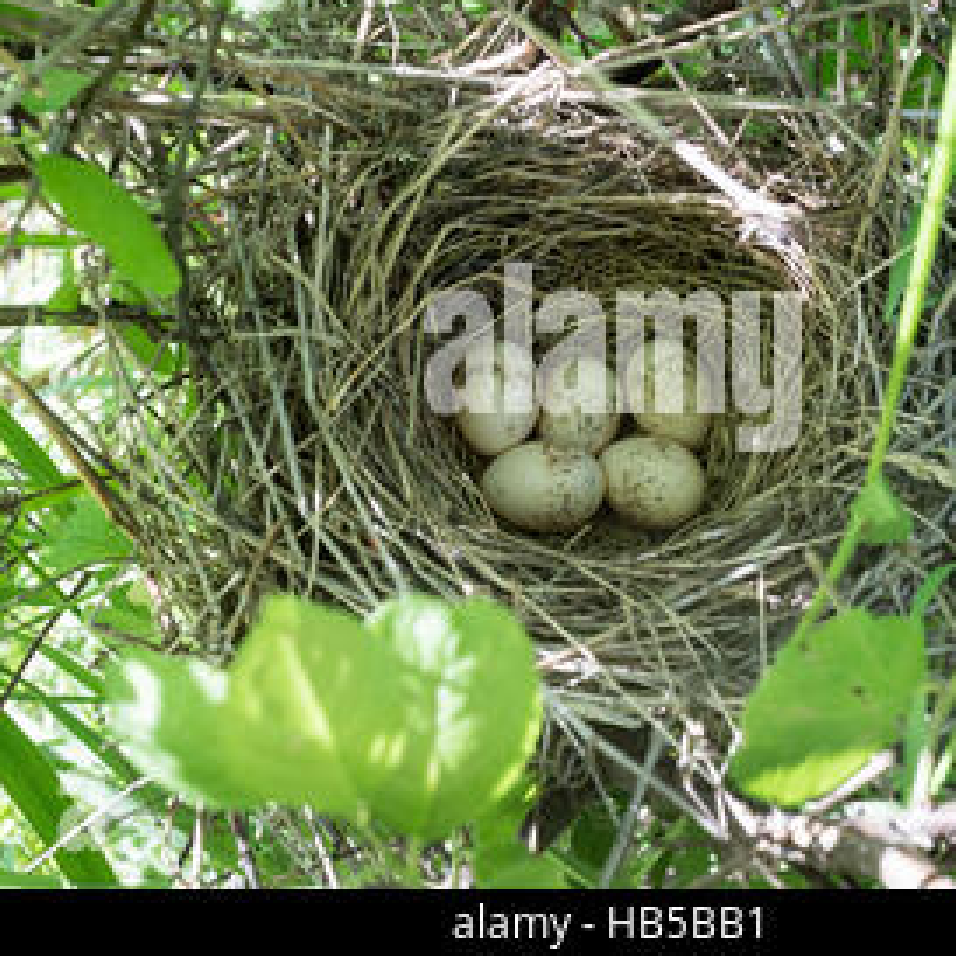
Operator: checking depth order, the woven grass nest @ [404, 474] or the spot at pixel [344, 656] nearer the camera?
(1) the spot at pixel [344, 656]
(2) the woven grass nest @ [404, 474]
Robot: 1
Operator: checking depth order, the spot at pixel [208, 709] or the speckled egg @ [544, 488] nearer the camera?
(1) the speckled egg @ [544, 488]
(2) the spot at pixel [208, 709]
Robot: 2
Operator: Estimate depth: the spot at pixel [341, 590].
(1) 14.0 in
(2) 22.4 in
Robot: 1
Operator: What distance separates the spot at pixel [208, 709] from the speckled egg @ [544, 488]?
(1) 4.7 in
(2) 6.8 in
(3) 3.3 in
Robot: 2
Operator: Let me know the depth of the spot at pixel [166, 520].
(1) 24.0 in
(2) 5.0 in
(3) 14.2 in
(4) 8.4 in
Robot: 3
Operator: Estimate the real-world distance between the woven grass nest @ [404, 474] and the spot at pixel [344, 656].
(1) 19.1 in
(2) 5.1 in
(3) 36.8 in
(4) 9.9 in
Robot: 2
